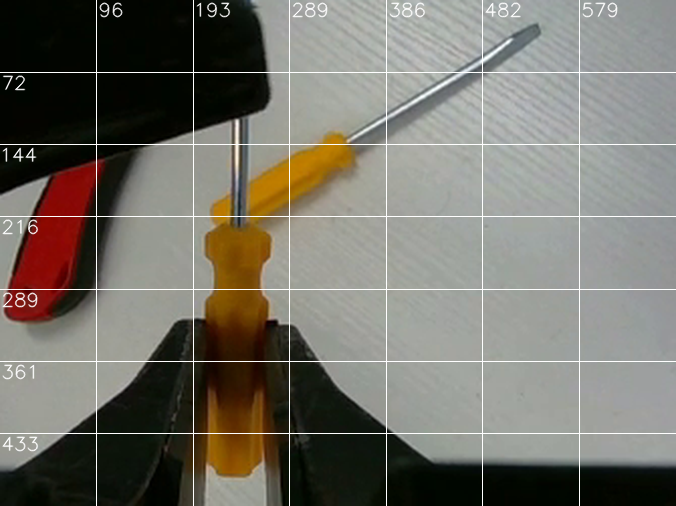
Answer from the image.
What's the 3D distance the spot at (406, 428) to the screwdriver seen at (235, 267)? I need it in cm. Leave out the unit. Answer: 21.5
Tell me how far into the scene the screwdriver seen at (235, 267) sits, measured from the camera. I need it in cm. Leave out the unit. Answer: 13.5
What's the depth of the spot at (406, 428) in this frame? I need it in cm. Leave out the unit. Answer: 33.4
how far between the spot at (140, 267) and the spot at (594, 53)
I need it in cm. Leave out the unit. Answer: 21.9
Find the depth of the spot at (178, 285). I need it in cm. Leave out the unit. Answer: 36.6
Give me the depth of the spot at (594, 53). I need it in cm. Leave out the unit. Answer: 33.3
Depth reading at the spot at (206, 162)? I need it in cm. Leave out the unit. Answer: 36.9
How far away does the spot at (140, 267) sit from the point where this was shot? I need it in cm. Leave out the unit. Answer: 37.2
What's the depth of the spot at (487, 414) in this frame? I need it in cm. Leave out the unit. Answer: 32.7
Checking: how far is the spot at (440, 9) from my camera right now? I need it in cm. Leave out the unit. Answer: 35.1
